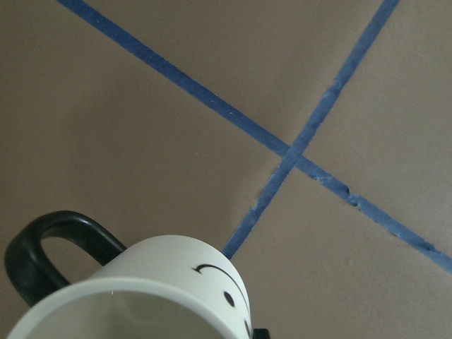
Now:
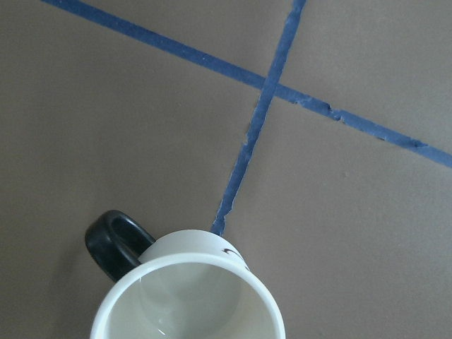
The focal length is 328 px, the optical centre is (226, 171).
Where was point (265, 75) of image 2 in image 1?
[290, 144]
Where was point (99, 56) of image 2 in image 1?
[126, 87]
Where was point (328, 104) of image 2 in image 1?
[347, 188]
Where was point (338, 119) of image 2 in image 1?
[355, 204]
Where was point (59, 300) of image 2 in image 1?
hidden
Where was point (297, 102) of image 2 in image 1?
[317, 178]
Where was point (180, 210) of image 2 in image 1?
hidden
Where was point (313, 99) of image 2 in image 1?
[334, 179]
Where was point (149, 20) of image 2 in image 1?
[185, 62]
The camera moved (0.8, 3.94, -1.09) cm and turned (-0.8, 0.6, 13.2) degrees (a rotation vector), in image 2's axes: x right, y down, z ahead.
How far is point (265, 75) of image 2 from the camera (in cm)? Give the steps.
In image 1: (290, 144)
Lens distortion: small
Without the rotation = (290, 144) rotated by (0.8, -0.6, -13.2) degrees = (278, 126)
Parallax in y = 126 − 75 = 51 px
Pixels from centre = 126 − 171 = -45 px
Depth = (focal length × move down − pixels from centre × move ahead) / parallax = (328 × 3.94 − (-45) × (-1.09)) / 51 = (1292.32 − 49.05) / 51 = 1243.27 / 51 = 24.4 cm
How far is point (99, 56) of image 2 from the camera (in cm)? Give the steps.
In image 1: (126, 87)
Lens distortion: small
Without the rotation = (126, 87) rotated by (0.8, -0.6, -13.2) degrees = (105, 107)
Parallax in y = 107 − 56 = 51 px
Pixels from centre = 107 − 171 = -64 px
Depth = (focal length × move down − pixels from centre × move ahead) / parallax = (328 × 3.94 − (-64) × (-1.09)) / 51 = (1292.32 − 69.76) / 51 = 1222.56 / 51 = 24.0 cm
